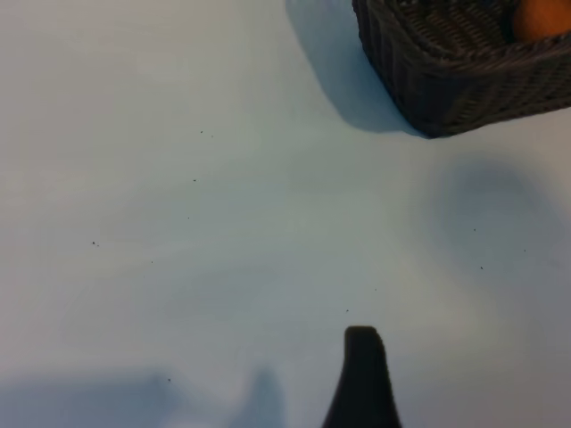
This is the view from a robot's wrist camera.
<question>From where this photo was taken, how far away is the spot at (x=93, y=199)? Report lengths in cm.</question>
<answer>25.7 centimeters</answer>
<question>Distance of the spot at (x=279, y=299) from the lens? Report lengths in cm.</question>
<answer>22.8 centimeters</answer>
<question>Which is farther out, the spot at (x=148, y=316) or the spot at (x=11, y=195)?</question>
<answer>the spot at (x=11, y=195)</answer>
